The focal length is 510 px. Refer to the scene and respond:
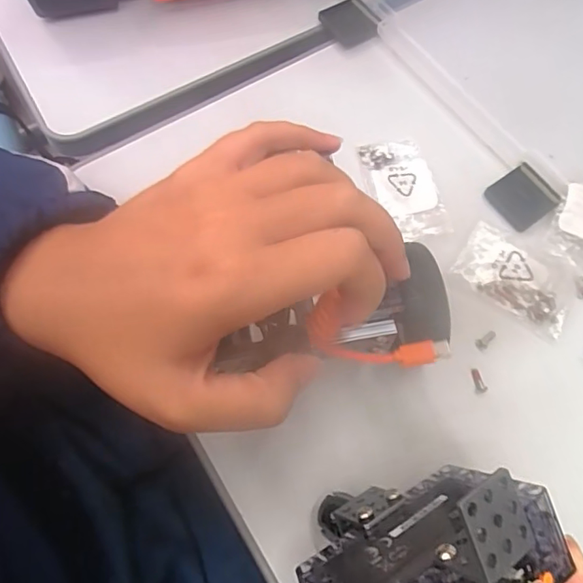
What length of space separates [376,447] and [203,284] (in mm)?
176

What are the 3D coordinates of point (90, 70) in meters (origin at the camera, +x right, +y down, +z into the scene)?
(-0.154, -0.171, 0.378)

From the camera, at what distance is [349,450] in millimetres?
302

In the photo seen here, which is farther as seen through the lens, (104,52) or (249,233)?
(104,52)

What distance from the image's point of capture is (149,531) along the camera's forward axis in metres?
0.412

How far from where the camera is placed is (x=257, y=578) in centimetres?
39.6

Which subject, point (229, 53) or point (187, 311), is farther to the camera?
point (229, 53)

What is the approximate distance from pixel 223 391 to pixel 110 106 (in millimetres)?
307

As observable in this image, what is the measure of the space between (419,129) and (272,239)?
0.738 ft

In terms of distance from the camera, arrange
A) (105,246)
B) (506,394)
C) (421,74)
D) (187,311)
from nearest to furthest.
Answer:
(187,311)
(105,246)
(506,394)
(421,74)

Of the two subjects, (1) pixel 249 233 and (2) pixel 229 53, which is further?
(2) pixel 229 53

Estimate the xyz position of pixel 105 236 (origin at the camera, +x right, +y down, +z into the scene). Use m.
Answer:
(-0.072, -0.022, 0.199)

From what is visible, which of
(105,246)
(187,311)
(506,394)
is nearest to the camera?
(187,311)

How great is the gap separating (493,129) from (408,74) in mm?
76

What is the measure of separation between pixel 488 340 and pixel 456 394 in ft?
0.127

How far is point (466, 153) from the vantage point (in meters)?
0.352

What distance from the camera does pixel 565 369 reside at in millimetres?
310

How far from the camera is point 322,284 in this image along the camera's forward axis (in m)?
0.172

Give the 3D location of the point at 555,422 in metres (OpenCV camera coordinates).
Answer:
(0.151, 0.073, 0.300)

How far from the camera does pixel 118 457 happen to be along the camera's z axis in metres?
0.460

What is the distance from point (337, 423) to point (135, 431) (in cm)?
23.5

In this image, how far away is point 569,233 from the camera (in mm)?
324

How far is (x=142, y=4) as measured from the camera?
15.16 inches
